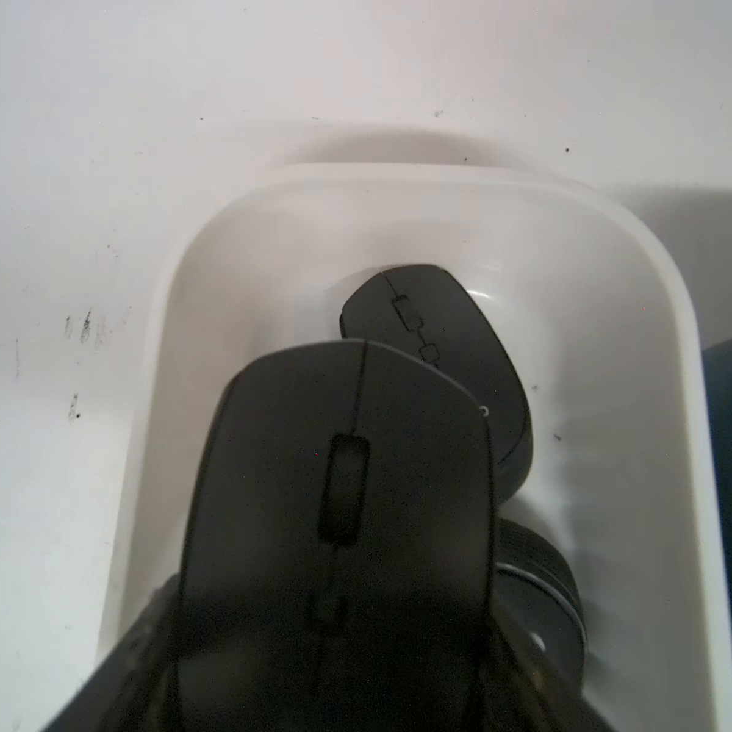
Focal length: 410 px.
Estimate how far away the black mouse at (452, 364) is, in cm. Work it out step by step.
Actual size ≈ 8.6 cm
Edges: (371, 278), (532, 448)
Size in pixels = √((532 − 371)² + (448 − 278)²) = 234 px
Distance from the camera = focal length × actual size ÷ size in pixels = 410 × 8.6 ÷ 234 = 15.1 cm
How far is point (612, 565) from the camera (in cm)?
13.4
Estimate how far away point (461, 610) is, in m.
0.070
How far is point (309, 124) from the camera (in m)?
0.219
